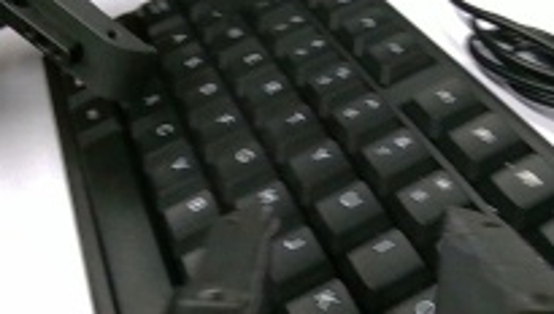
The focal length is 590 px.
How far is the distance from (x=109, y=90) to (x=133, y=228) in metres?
0.04

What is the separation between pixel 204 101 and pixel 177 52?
34 millimetres

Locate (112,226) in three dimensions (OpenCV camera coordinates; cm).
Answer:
(-4.9, 2.1, 17.5)

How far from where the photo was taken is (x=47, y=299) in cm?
18.3

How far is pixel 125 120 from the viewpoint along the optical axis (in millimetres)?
213

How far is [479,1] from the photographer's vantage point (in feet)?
0.77

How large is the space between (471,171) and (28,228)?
0.492ft

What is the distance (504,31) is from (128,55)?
128 mm

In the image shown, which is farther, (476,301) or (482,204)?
(482,204)

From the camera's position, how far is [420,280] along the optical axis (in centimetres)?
13.4

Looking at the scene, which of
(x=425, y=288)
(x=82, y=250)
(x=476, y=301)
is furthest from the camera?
(x=82, y=250)

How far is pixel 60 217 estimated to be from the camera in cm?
20.7

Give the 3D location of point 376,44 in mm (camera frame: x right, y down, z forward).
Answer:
(33, -36, 195)

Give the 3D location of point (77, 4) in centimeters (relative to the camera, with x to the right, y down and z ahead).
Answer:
(-5.5, -4.2, 16.7)

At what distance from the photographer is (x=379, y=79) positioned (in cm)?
18.7

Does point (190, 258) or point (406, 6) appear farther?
point (406, 6)

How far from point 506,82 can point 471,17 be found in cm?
3.4

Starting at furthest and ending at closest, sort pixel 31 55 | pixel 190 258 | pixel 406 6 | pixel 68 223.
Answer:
pixel 31 55 → pixel 406 6 → pixel 68 223 → pixel 190 258

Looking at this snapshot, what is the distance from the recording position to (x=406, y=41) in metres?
0.19

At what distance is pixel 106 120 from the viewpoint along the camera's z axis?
20.9cm

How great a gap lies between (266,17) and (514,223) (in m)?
0.12

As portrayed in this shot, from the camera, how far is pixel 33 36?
0.578 feet
